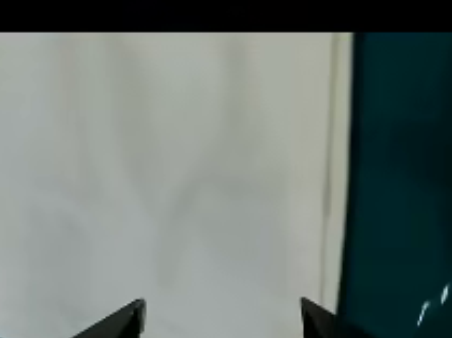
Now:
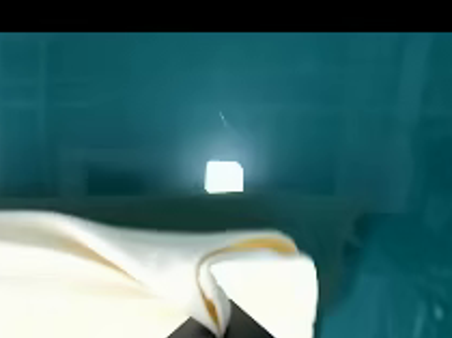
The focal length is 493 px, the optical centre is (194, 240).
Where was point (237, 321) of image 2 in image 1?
on the gripper
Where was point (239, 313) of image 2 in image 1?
on the gripper
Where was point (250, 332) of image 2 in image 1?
on the gripper
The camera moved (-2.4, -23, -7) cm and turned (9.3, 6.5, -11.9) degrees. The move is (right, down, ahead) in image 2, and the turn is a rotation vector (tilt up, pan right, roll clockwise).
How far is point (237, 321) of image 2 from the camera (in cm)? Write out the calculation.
Same point in image 1: it moves with the camera, so can't triangulate
Estimated depth ≈ 14.7 cm
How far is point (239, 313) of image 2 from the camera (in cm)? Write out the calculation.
Same point in image 1: it moves with the camera, so can't triangulate
Estimated depth ≈ 15.5 cm
